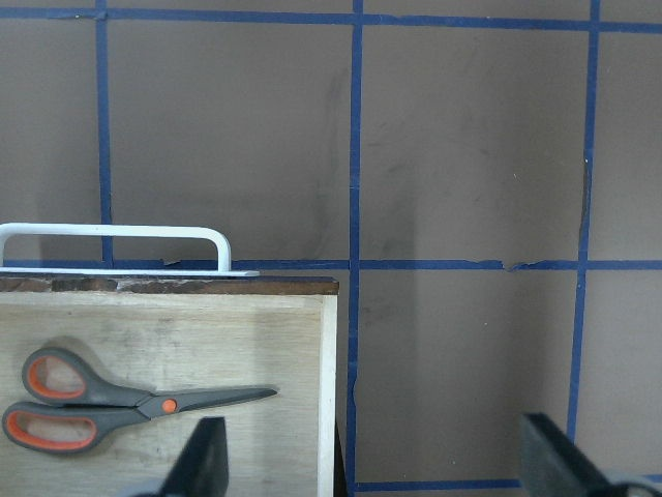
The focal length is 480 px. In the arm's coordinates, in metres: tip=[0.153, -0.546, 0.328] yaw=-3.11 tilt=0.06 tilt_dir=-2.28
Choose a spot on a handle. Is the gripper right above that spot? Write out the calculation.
Handle: pixel (44, 429)
Spot straight below the gripper: (340, 322)
Offset right in the picture ≈ -0.224 m
Offset up in the picture ≈ -0.083 m
Picture right, in the arm's axes = (cos(yaw), sin(yaw)) = (cos(-3.11), sin(-3.11)) = (-1.000, -0.032)
Picture up, in the arm's axes = (-sin(yaw), cos(yaw)) = (0.032, -1.000)
Move = offset right · picture right + offset up · picture up = -0.224 · (-1.000, -0.032) + (-0.083) · (0.032, -1.000) = (0.221, 0.090) m
Target = tip + move = (0.153, -0.546) + (0.221, 0.090) = (0.374, -0.456) m
Distance to move = √(0.221² + 0.090²) = 0.239 m
Lined up (within 0.02 m)? 0.239 ≥ 0.02, so no
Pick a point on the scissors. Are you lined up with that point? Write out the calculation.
Scissors: pixel (88, 408)
Spot straight below the gripper: (340, 322)
Offset right in the picture ≈ -0.189 m
Offset up in the picture ≈ -0.066 m
Picture right, in the arm's axes = (cos(yaw), sin(yaw)) = (cos(-3.11), sin(-3.11)) = (-1.000, -0.032)
Picture up, in the arm's axes = (-sin(yaw), cos(yaw)) = (0.032, -1.000)
Move = offset right · picture right + offset up · picture up = -0.189 · (-1.000, -0.032) + (-0.066) · (0.032, -1.000) = (0.187, 0.072) m
Target = tip + move = (0.153, -0.546) + (0.187, 0.072) = (0.340, -0.474) m
Distance to move = √(0.187² + 0.072²) = 0.200 m
Lined up (within 0.02 m)? 0.200 ≥ 0.02, so no
